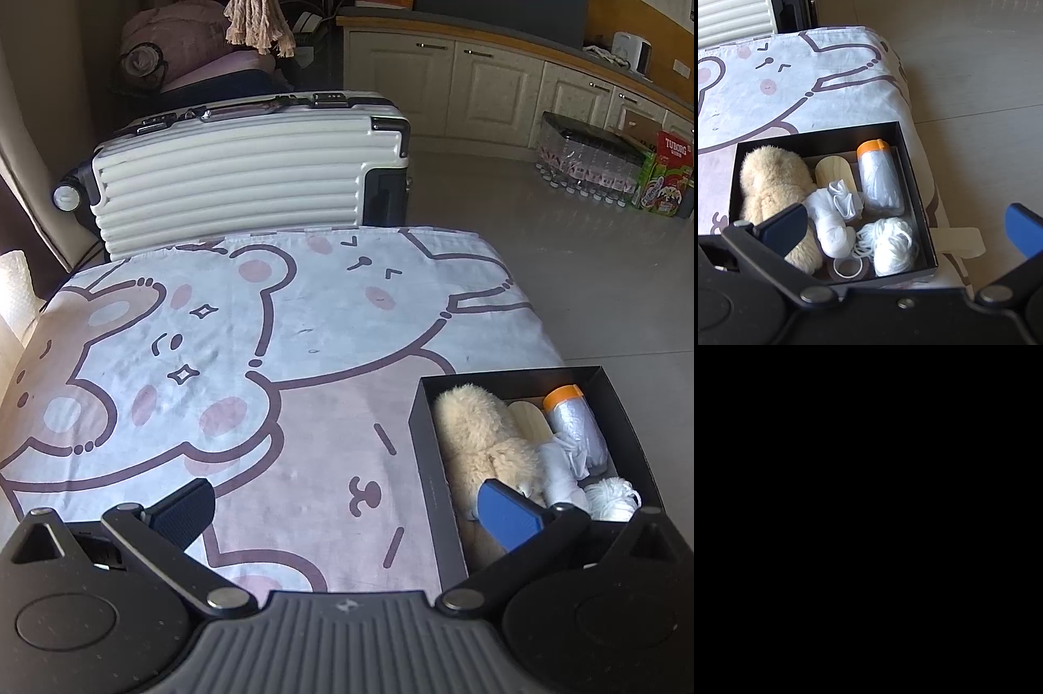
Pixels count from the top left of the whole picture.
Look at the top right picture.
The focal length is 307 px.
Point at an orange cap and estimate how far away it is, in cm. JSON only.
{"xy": [873, 146], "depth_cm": 36.5}
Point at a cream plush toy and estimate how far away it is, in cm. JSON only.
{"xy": [771, 178], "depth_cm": 29.2}
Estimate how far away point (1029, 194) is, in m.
0.576
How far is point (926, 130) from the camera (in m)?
0.673
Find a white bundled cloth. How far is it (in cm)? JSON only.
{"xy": [833, 211], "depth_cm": 28.7}
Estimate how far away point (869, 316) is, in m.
0.049
